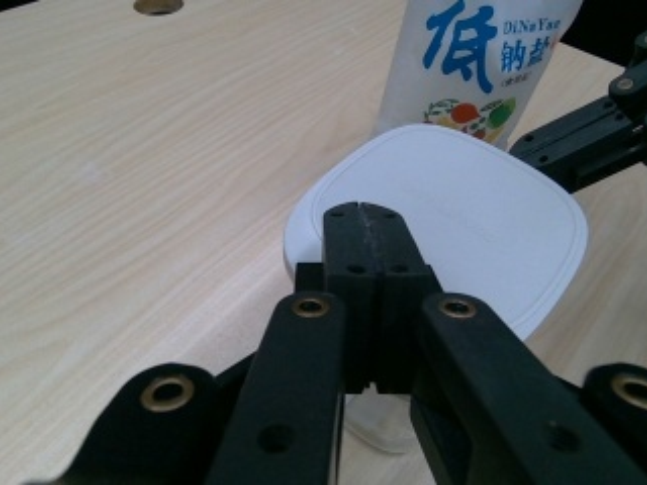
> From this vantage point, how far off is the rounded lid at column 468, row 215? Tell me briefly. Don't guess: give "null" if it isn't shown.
About 117 millimetres.
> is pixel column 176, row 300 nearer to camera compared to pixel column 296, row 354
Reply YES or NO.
NO
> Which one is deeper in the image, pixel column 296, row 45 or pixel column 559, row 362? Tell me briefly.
Pixel column 296, row 45 is the farther one.
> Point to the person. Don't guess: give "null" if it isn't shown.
null
